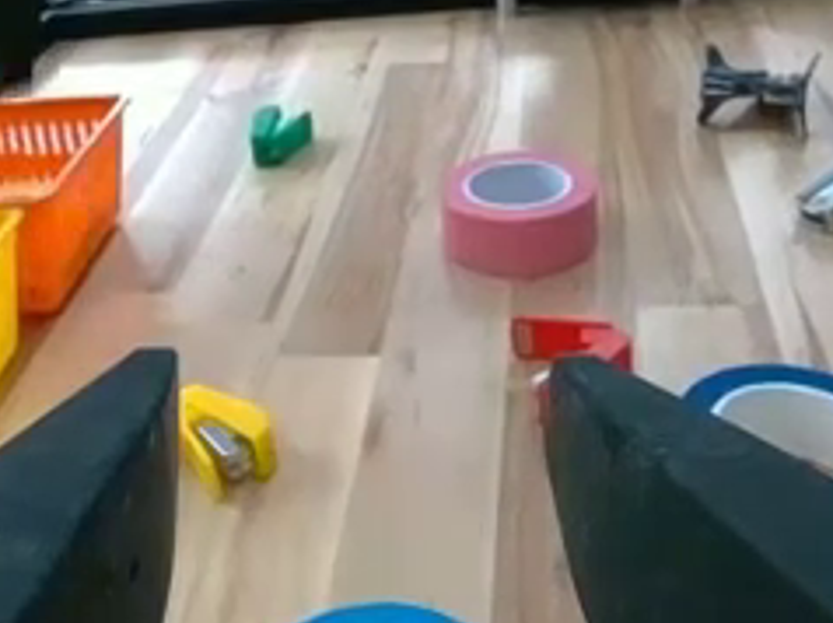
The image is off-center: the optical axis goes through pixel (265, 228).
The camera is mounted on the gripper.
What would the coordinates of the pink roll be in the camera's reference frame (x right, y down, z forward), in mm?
(106, -12, 462)
